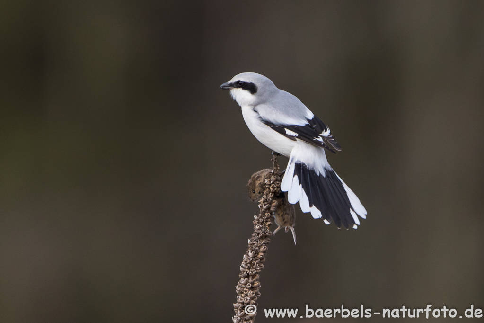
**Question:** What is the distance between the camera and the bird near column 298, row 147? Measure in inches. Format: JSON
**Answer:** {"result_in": 30.0}

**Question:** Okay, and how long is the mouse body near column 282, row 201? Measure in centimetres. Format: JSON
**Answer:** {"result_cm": 8.2}

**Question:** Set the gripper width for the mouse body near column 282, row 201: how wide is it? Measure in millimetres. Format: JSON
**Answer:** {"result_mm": 35}

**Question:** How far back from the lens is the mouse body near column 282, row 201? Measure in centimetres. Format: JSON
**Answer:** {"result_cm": 66.0}

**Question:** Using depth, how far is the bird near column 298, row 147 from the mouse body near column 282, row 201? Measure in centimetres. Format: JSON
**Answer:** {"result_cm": 12.0}

